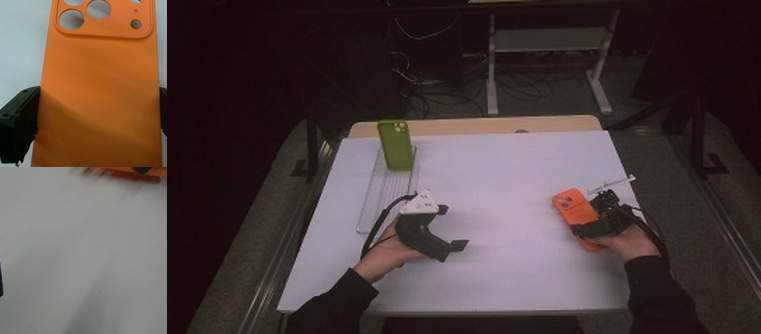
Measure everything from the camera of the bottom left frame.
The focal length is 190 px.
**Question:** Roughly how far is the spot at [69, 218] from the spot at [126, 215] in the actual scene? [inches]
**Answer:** They're about 3.3 inches apart.

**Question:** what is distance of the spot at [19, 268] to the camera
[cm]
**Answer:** The depth is 19.2 centimeters.

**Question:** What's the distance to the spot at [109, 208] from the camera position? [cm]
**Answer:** It's about 27.2 centimeters away.

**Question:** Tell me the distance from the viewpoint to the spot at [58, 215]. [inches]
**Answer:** Looks like 9.8 inches.

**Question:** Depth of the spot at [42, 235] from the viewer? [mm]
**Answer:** That's 223 millimeters.

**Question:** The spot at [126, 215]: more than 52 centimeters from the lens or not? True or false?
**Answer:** false

